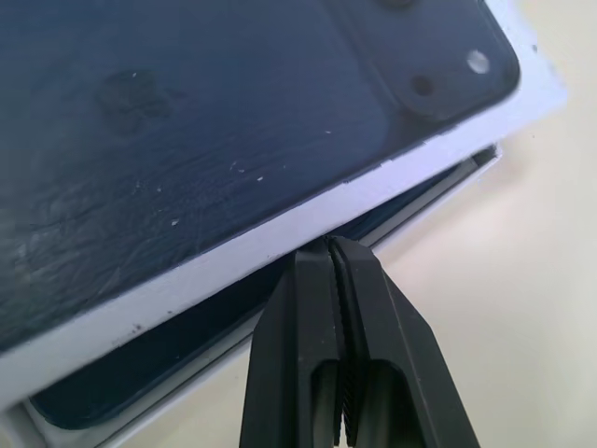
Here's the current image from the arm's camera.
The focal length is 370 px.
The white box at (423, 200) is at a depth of 4.7 inches.
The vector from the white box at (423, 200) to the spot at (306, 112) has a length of 1.9 inches.
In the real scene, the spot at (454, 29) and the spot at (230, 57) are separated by 2.8 inches, point to point.
